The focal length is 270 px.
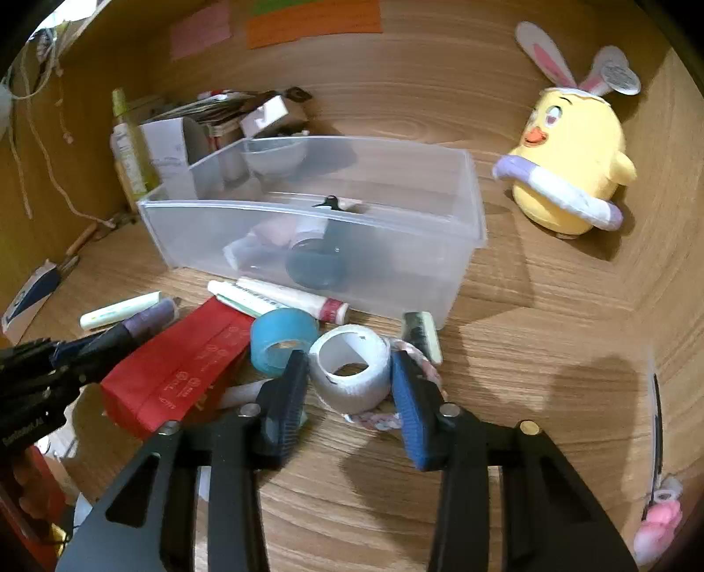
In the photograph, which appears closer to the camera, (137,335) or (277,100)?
(137,335)

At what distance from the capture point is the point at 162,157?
287mm

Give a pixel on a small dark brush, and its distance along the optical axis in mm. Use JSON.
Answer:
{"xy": [420, 334], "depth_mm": 137}

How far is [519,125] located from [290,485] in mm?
449

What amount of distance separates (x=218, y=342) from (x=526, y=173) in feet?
0.929

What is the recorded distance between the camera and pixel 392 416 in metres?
0.115

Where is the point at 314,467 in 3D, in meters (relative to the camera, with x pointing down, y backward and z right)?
(0.085, -0.111, -0.016)

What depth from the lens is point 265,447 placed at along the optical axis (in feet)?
0.207

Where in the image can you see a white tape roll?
[350, 367]

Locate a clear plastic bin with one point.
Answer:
(325,229)

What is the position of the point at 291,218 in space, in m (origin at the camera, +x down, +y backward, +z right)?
(-0.039, -0.139, -0.029)

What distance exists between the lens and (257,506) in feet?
0.145

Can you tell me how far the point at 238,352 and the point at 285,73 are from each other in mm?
399

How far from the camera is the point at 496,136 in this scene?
292 mm

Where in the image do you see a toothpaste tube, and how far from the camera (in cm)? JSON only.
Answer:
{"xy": [281, 297], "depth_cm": 17.5}

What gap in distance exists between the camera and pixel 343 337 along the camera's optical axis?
5.00 inches

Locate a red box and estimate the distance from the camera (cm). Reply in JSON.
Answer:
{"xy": [180, 361], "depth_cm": 12.0}

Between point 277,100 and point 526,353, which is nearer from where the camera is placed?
point 526,353

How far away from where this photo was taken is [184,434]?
63mm

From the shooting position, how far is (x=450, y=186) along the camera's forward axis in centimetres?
24.0

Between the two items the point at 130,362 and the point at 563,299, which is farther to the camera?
the point at 563,299

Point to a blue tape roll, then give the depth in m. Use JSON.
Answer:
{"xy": [281, 341], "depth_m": 0.127}

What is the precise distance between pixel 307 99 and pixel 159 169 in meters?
0.247
